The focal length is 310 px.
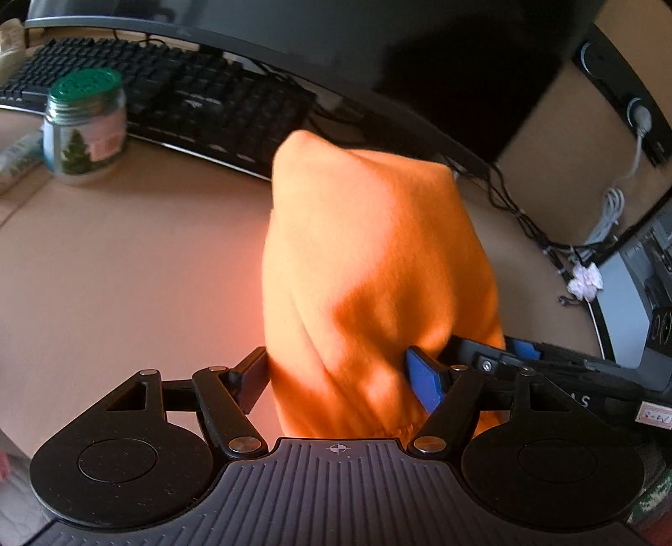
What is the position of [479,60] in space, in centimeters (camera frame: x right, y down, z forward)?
(12.9, -19.5, 20.9)

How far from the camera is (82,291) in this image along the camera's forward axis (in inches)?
6.20

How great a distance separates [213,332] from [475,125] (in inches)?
11.02

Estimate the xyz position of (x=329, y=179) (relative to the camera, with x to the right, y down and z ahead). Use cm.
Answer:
(-0.2, -5.2, 15.8)

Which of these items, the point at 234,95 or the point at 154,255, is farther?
the point at 234,95

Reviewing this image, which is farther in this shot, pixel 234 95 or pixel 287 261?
pixel 234 95

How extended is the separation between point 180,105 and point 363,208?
222 mm

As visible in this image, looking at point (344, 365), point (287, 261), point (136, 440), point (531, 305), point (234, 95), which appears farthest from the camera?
point (531, 305)

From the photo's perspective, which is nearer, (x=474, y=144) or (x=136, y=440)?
(x=136, y=440)

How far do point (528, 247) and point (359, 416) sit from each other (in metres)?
0.482

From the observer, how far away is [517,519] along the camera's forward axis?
36 mm

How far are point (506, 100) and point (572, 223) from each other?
1.326ft

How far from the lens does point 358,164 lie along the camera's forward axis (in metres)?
0.159

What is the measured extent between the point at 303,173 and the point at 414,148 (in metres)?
0.325

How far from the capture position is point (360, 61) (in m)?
0.236

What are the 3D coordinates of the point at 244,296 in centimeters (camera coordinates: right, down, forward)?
(-6.0, 1.0, 20.8)

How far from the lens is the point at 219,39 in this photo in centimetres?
23.3

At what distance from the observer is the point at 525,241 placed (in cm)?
47.2

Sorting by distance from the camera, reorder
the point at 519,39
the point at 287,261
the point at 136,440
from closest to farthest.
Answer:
the point at 136,440, the point at 287,261, the point at 519,39

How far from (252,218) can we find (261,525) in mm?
234

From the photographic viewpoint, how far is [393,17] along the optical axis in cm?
20.1

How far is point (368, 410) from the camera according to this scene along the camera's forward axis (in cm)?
12.8

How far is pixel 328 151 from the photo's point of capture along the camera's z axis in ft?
0.540
